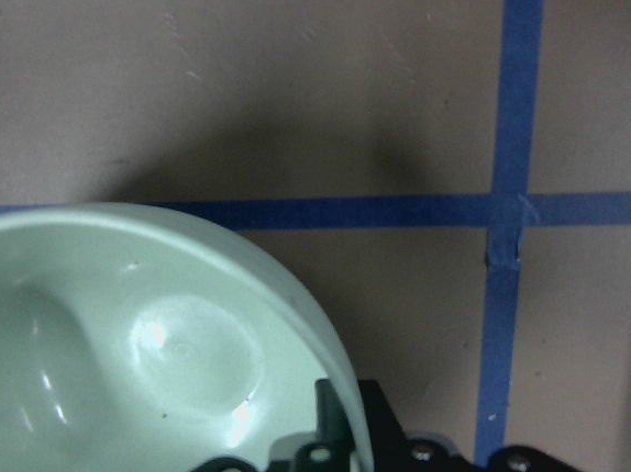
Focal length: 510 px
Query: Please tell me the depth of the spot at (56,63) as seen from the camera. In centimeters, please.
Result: 14.8 centimeters
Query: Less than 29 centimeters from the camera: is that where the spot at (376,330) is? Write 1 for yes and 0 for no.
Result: 1
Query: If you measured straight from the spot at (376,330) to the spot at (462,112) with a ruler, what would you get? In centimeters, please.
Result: 7.3 centimeters
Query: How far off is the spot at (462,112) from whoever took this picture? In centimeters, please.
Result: 14.1 centimeters
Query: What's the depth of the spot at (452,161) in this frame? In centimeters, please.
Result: 14.6 centimeters
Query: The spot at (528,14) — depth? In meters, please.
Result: 0.131 meters
